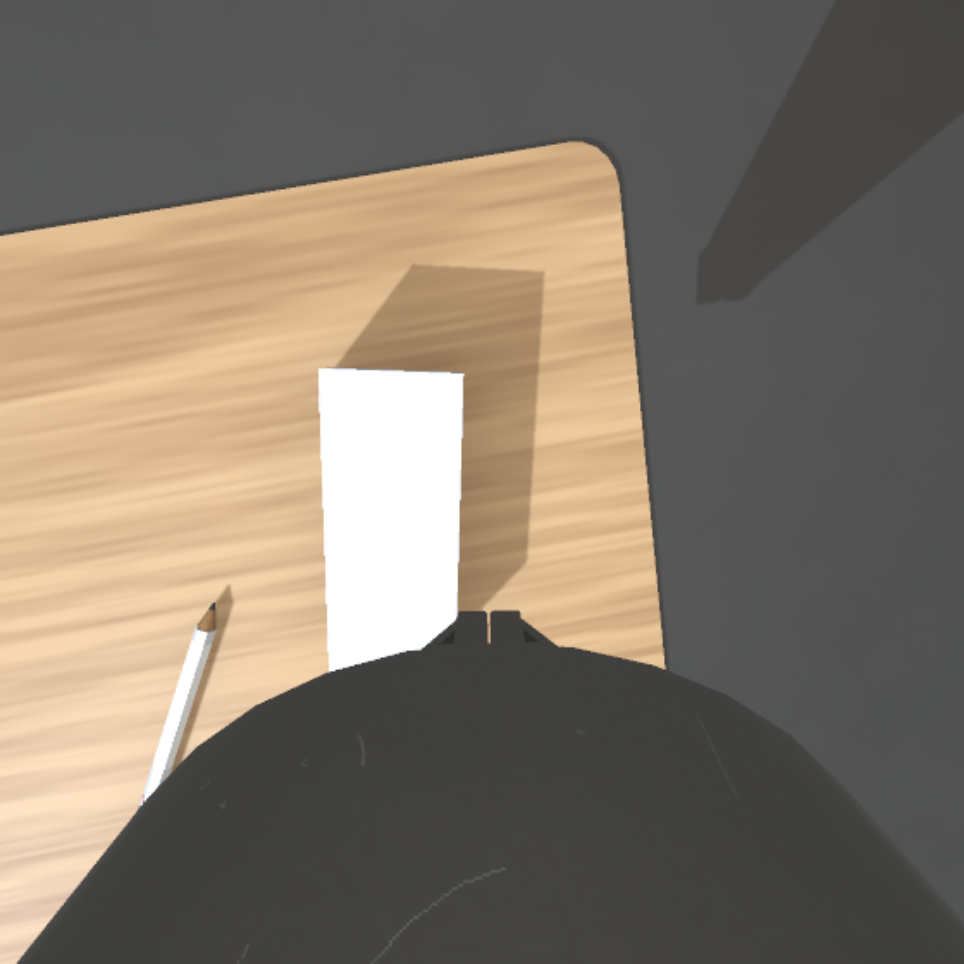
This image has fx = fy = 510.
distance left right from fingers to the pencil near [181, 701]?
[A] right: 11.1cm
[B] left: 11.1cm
[B] left: 11.1cm

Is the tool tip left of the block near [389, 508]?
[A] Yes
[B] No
[B] No

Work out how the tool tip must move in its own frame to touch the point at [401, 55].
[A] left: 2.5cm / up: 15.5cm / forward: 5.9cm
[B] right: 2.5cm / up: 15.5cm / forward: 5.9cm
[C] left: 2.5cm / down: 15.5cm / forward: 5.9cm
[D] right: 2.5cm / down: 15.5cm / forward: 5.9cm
[A] left: 2.5cm / up: 15.5cm / forward: 5.9cm

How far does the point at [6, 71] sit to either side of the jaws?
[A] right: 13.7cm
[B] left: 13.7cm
[B] left: 13.7cm

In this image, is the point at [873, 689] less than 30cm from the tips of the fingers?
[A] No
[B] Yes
[B] Yes

